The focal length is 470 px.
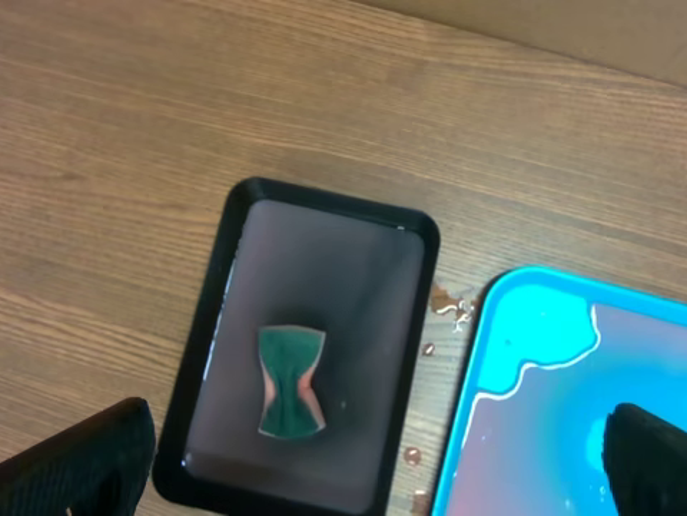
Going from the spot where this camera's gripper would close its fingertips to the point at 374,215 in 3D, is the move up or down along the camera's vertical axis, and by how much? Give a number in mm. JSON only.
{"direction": "up", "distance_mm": 73}

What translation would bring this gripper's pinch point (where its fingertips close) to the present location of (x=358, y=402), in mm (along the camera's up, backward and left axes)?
(-92, -313, -7)

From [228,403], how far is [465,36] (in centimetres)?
42.3

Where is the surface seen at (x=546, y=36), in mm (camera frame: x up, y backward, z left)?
(217, -440, -199)

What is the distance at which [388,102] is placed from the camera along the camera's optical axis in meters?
0.459

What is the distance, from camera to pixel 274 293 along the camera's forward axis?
0.430 metres

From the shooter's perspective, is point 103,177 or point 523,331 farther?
point 103,177

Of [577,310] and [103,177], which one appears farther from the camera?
[103,177]

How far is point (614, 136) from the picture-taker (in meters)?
0.437

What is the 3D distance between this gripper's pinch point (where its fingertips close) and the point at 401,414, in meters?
0.329

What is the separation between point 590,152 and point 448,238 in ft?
0.544

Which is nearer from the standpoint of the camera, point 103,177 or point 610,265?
point 610,265

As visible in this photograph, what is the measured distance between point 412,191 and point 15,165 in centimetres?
38.8

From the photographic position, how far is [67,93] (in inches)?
19.07

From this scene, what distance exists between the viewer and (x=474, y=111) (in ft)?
1.481

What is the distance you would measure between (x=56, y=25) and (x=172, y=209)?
9.44 inches

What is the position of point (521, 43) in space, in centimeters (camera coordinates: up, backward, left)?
(21.9, -46.1, -18.2)

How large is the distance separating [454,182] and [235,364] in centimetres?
26.3

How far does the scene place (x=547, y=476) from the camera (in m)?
0.385

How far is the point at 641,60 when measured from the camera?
428mm

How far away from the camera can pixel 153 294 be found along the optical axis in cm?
44.1

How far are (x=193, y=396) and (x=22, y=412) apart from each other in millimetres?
157

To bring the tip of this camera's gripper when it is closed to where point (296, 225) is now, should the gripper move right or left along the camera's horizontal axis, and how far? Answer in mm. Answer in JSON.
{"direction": "left", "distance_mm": 49}

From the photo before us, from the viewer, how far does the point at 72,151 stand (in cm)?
47.3

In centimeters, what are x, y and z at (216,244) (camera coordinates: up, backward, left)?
(1.2, -43.5, 11.5)
